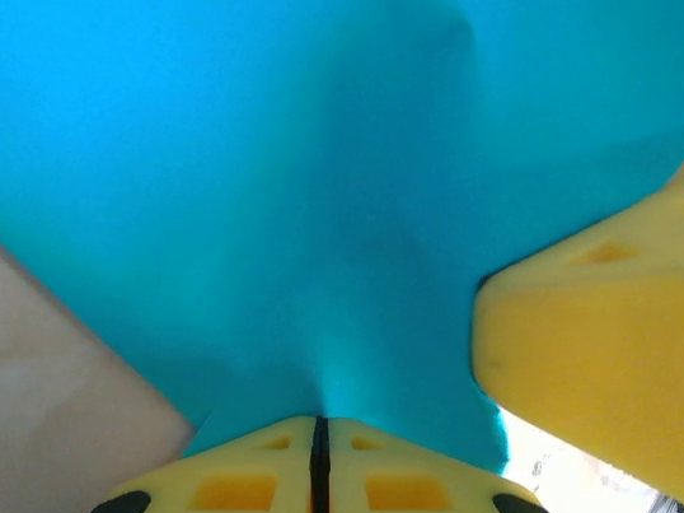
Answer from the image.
> Compute the depth of the spot at pixel (299, 9) in camera coordinates. I need it in centimetres. A rough figure will do. Digits only.
6
> Which has the lower depth value, the spot at pixel (397, 320) or the spot at pixel (631, 231)?
spot at pixel (631, 231)
> What's the distance from my viewpoint to the spot at pixel (84, 387) (centimetres)? A rough figure will do. Digits only.
6
> Could you estimate how far the spot at pixel (486, 241) is from the camera (centimetres)? A rough figure will do. Digits only.
6
